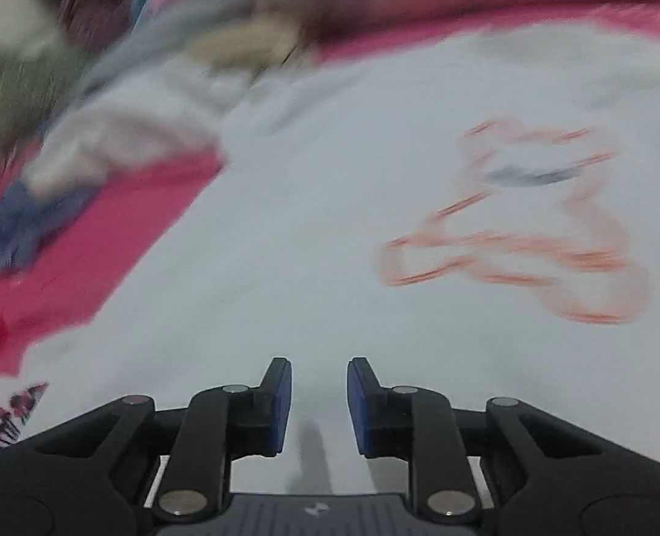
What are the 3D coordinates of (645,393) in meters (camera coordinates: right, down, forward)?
(0.119, 0.046, 0.137)

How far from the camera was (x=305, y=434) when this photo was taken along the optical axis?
0.583 ft

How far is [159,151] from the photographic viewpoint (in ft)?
1.530

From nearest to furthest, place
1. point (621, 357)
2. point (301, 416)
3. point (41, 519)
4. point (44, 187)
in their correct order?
point (41, 519), point (621, 357), point (301, 416), point (44, 187)

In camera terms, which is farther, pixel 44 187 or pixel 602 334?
pixel 44 187

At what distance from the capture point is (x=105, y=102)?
0.479 metres

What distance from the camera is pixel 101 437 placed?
7.6cm

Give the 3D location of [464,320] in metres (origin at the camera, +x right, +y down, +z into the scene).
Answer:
(0.060, 0.023, 0.196)

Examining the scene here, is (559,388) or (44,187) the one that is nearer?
(559,388)

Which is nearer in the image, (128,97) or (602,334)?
(602,334)

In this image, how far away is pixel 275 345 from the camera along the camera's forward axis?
0.729 feet

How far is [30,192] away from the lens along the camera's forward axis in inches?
18.23

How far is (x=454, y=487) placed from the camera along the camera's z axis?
6.3cm

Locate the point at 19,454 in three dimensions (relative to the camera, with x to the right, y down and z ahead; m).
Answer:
(-0.053, 0.032, 0.060)

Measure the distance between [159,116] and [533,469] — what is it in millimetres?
498

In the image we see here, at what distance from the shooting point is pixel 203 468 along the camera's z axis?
68 millimetres

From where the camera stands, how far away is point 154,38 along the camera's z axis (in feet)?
1.817

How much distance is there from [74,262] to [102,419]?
37.0cm

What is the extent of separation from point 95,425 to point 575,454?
3.65 inches

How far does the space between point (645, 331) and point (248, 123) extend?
1.355 ft

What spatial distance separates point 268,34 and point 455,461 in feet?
2.029

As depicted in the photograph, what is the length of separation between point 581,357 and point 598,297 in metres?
0.035

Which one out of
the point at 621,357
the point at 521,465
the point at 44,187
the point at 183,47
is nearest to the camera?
the point at 521,465
